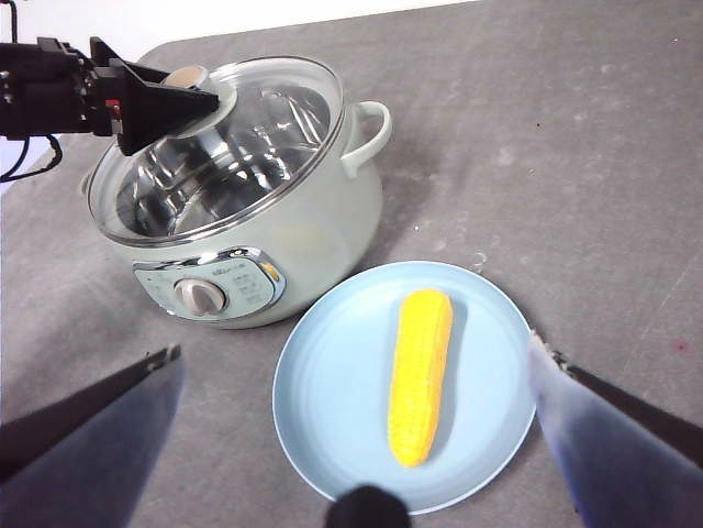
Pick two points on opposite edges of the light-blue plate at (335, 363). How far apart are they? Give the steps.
Actual size ≈ 18.5 cm
Opposite edges: (403, 262), (403, 499)
Size in the image = 499 - 262 = 237 px
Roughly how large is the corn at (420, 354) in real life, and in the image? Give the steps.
Actual size ≈ 12.7 cm
Opposite edges: (405, 465), (429, 290)
Size in the image = sqrt((429 - 405)^2 + (465 - 290)^2) = 177 px
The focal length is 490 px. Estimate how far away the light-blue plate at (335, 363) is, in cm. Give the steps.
Depth = focal length * actual size / size in the image = 490 * 18.5 / 237 = 38.2 cm
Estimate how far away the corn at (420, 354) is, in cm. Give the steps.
Depth = focal length * actual size / size in the image = 490 * 12.7 / 177 = 35.2 cm
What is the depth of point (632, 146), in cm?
46.1
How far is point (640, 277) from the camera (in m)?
0.379
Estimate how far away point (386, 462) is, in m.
0.346
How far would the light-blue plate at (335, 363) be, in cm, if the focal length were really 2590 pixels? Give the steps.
Depth = focal length * actual size / size in the image = 2590 * 18.5 / 237 = 202.2 cm
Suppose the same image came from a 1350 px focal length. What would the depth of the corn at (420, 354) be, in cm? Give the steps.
Depth = focal length * actual size / size in the image = 1350 * 12.7 / 177 = 96.9 cm
